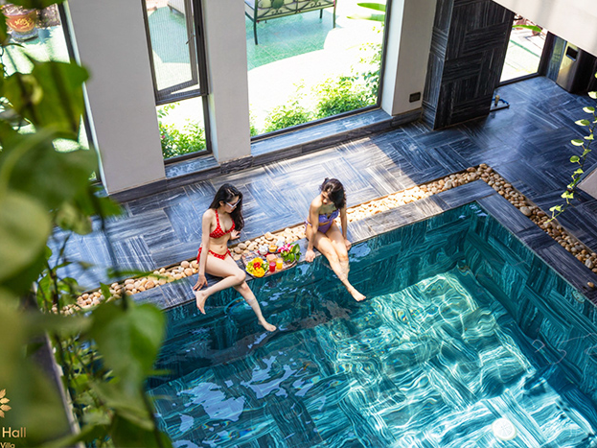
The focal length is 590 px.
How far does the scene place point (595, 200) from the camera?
6.19 m

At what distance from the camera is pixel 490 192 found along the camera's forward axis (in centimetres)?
618

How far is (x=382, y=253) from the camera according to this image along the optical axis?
5.84 metres

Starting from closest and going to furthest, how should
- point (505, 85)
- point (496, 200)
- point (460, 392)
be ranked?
point (460, 392) < point (496, 200) < point (505, 85)

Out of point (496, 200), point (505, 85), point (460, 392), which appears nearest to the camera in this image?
point (460, 392)

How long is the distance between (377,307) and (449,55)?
2.96m

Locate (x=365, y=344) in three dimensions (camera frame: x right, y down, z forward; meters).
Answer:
(0.59, 1.06, 5.19)

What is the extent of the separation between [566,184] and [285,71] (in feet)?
10.6

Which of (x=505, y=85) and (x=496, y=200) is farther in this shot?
(x=505, y=85)

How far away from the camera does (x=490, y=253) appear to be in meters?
5.91

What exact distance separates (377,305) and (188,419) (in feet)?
6.52

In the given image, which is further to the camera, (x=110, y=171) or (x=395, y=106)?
(x=395, y=106)

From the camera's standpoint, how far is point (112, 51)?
5.02 m

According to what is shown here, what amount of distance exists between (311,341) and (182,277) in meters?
1.27

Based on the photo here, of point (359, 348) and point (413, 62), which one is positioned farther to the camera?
point (413, 62)

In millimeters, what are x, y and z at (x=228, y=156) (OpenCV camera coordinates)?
(-744, -713, 6308)

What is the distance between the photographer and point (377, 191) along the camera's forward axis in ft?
20.3

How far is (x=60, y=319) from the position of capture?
27 cm

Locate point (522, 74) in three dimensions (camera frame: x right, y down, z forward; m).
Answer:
(3.03, -2.02, 8.03)

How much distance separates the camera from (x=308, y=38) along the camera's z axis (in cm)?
645

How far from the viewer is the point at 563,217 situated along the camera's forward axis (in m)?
5.95

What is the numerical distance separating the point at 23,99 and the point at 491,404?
16.2 feet

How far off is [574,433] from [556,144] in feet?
11.5
